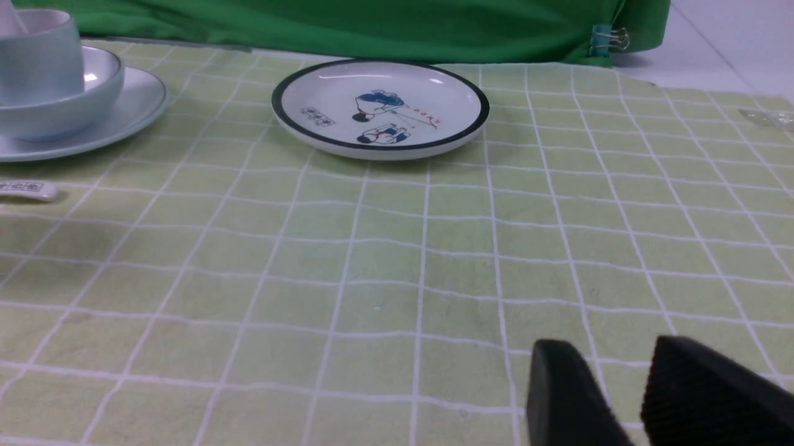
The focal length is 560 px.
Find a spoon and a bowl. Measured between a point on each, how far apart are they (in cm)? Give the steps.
Spoon: pixel (31, 189), depth: about 39.1 cm
Bowl: pixel (45, 121), depth: about 40.6 cm
Offset in the image plane: about 5.0 cm
Depth offset = 40.6 - 39.1 = 1.5 cm
Total distance = sqrt(offset in the image plane^2 + depth offset^2) = sqrt(5.0^2 + 1.5^2) = 5.2 cm
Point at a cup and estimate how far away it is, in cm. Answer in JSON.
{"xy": [40, 53], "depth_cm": 40.1}
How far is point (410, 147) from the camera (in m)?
0.441
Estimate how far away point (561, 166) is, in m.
0.463
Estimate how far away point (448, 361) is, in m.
0.293
